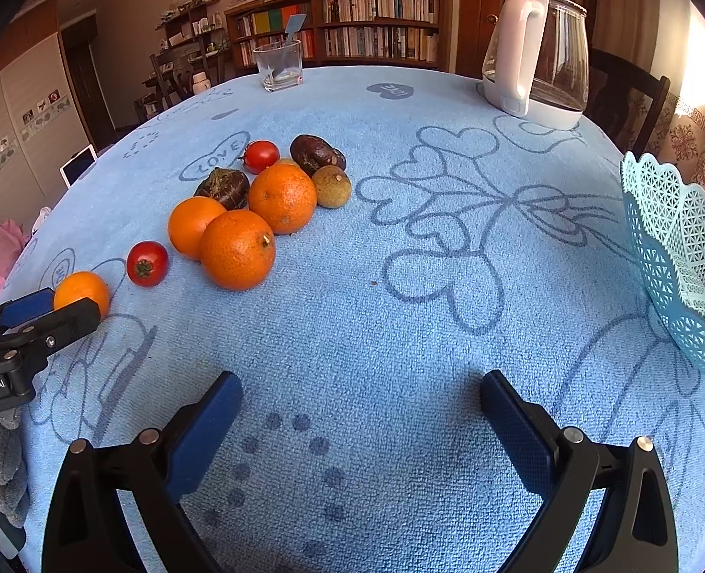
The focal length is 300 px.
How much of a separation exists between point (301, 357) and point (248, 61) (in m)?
2.58

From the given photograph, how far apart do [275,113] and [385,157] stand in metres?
0.17

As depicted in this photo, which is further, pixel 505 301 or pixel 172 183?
pixel 172 183

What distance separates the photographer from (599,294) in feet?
0.41

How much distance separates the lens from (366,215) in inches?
6.69

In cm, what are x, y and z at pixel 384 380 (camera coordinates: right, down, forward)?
(1.3, 3.7, 11.2)

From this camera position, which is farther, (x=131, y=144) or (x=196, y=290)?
(x=131, y=144)

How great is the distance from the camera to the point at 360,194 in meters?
0.18

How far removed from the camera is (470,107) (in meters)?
0.28

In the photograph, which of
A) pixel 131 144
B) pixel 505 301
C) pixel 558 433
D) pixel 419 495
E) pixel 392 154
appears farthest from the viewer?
pixel 131 144

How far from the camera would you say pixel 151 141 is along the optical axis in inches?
11.49

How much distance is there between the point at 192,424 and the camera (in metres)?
0.07

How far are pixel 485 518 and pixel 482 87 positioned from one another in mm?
494

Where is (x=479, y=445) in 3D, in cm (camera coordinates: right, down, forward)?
(4.8, 6.0, 9.2)

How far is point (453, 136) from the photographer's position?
8.91 inches

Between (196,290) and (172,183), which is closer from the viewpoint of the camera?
(196,290)

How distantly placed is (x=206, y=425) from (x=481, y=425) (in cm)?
9.9

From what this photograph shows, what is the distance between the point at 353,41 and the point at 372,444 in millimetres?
2076

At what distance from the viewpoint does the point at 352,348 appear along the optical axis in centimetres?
12.1

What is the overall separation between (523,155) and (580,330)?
0.17 metres

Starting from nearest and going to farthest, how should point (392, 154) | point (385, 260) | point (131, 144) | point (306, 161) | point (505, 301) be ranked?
point (505, 301), point (385, 260), point (306, 161), point (392, 154), point (131, 144)

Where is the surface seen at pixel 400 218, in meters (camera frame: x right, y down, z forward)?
(0.028, -0.039, 0.166)

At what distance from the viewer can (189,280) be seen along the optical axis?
0.15 metres
